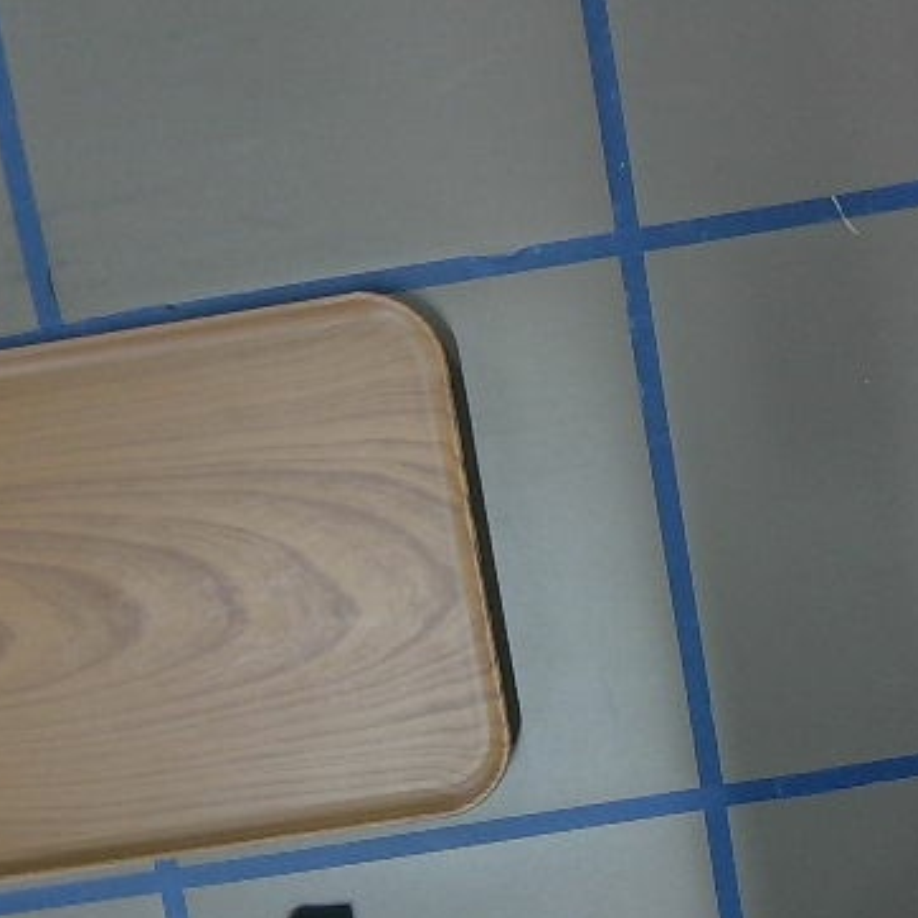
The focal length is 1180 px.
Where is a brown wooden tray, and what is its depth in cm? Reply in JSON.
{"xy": [143, 592], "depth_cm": 50.1}
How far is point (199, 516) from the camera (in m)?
0.497
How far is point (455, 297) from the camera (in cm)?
48.7
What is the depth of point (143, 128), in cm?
47.9
